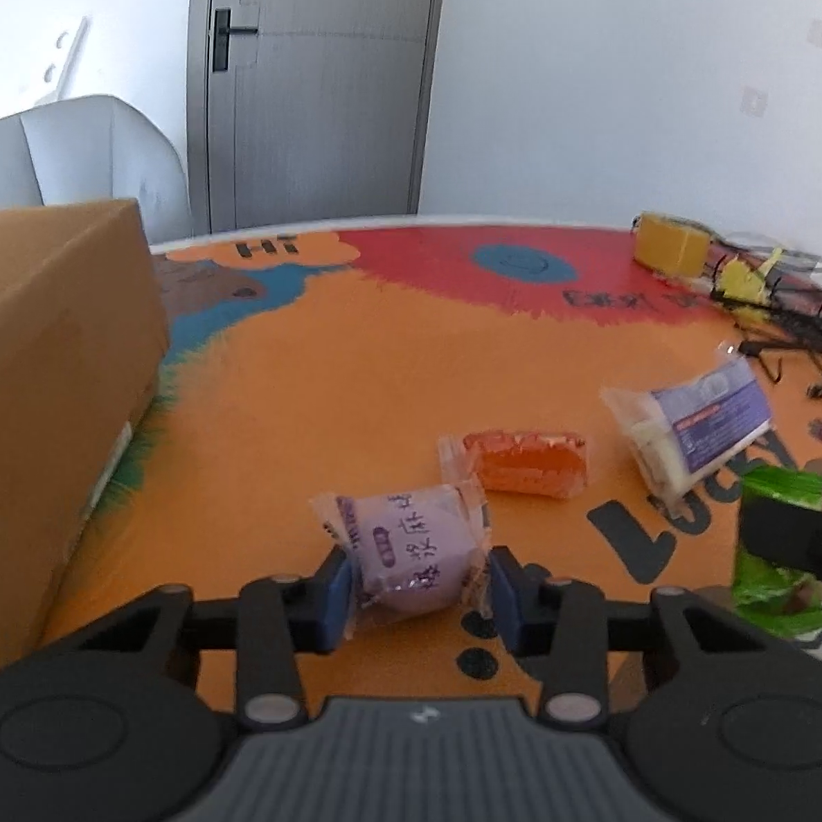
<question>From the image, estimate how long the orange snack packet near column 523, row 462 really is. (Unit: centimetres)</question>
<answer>I'd say 6.0 centimetres.</answer>
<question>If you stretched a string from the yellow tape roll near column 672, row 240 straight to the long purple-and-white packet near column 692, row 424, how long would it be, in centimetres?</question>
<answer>About 33.7 centimetres.</answer>
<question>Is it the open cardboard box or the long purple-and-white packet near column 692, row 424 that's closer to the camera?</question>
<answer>The open cardboard box is the nearer one.</answer>
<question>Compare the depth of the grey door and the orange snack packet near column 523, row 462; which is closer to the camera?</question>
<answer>The orange snack packet is closer.</answer>
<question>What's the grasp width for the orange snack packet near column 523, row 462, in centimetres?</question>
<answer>Maybe 2.4 centimetres.</answer>
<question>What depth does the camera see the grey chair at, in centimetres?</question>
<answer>Estimated at 57.2 centimetres.</answer>
